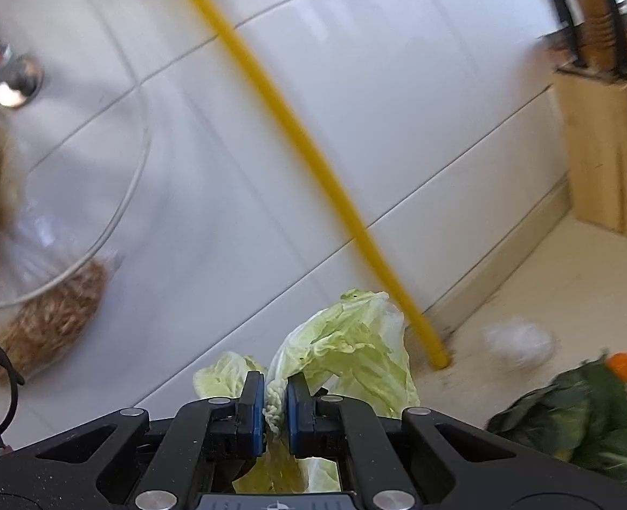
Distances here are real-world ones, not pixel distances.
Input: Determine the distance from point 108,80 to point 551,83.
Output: Around 0.593 m.
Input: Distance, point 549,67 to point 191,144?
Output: Straight line: 0.538 m.
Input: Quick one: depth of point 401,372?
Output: It's roughly 0.165 m from the lens.
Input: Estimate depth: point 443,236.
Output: The depth is 0.463 m.
